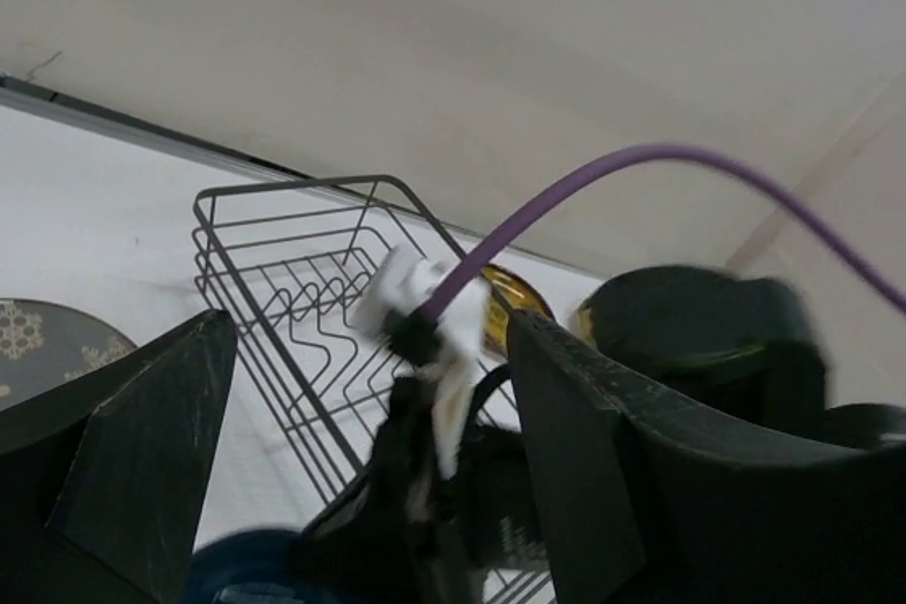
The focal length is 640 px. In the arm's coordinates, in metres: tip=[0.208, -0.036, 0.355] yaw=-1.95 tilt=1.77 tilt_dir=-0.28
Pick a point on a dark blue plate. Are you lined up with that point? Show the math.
Dark blue plate: pixel (243, 588)
Where the gripper would land if lowered straight down: below the picture
Gap right in the picture ≈ 0.029 m
Gap up in the picture ≈ 0.028 m
Picture right, in the arm's axes = (cos(yaw), sin(yaw)) = (cos(-1.95), sin(-1.95)) = (-0.370, -0.929)
Picture up, in the arm's axes = (-sin(yaw), cos(yaw)) = (0.929, -0.370)
Move = gap right × picture right + gap up × picture up = 0.029 × (-0.370, -0.929) + 0.028 × (0.929, -0.370) = (0.015, -0.037) m
Target = tip + move = (0.208, -0.036) + (0.015, -0.037) = (0.223, -0.073) m
Distance to move = √(0.015² + (-0.037)²) = 0.040 m
Lined up (within 0.02 m)? 0.040 ≥ 0.02, so no
